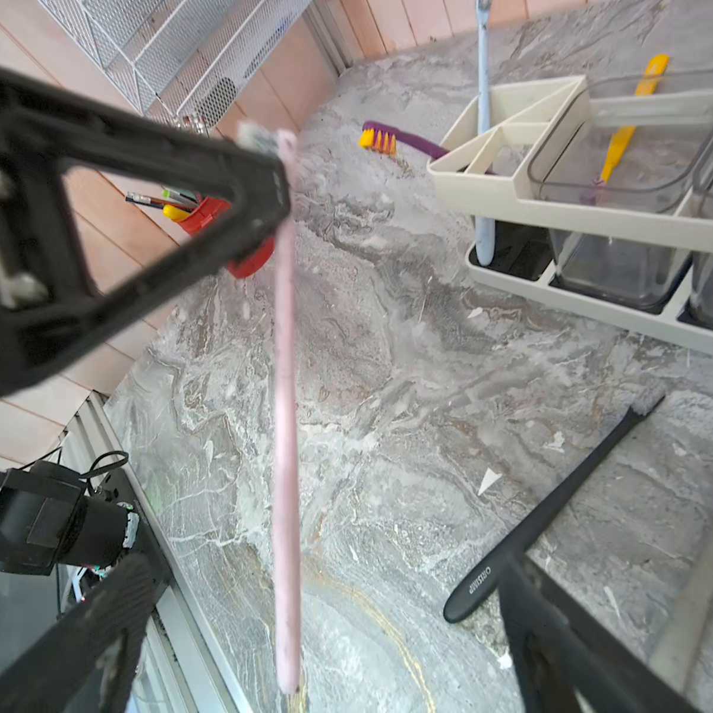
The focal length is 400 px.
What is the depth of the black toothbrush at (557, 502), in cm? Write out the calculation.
True size: about 18.2 cm
Endpoints: (445, 619), (663, 393)
Size in pixels = sqrt((663 - 445)^2 + (619 - 393)^2) = 314 px
Distance = focal length * true size / size in pixels = 400 * 18.2 / 314 = 23.2 cm
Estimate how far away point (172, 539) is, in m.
0.42
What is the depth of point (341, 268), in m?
0.48
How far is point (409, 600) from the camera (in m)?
0.27
